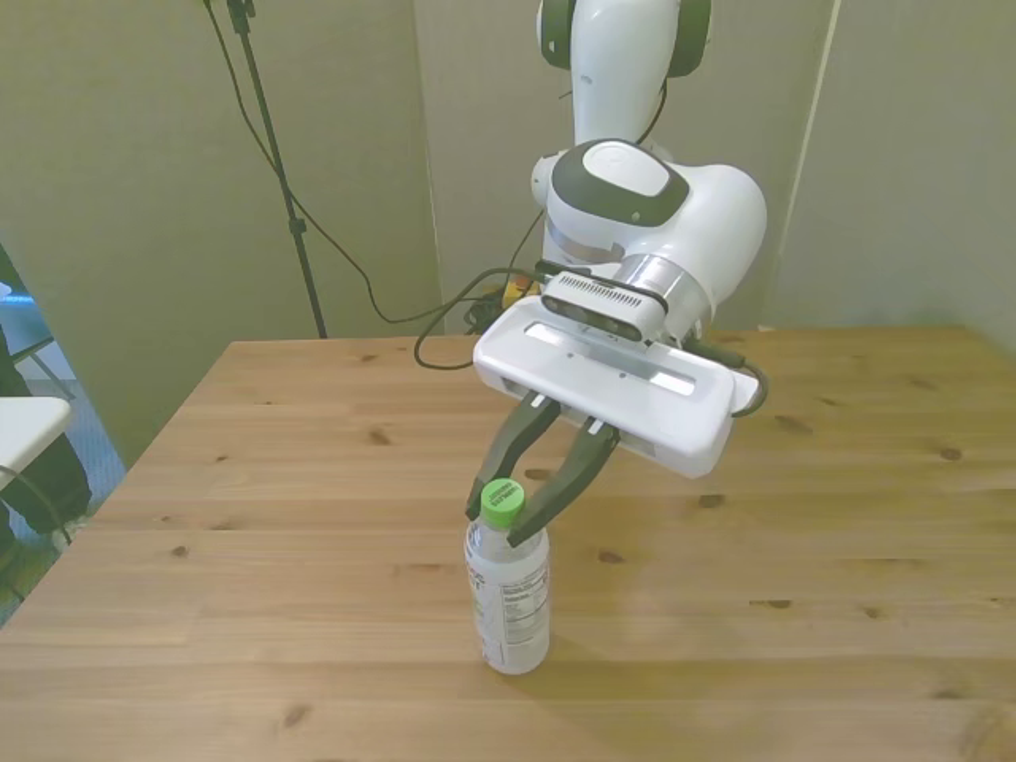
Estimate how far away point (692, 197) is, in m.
0.489
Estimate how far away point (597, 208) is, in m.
0.481
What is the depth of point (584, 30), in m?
0.603
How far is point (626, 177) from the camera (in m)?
0.479
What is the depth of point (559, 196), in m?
0.497
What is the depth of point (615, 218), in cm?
47.8
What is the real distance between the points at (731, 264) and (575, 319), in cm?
12.6
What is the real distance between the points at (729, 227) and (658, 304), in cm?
9.4
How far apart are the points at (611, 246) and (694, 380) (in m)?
0.142
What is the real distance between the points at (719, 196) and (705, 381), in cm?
16.7
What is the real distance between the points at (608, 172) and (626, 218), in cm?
4.1
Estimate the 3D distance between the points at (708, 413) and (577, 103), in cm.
39.8
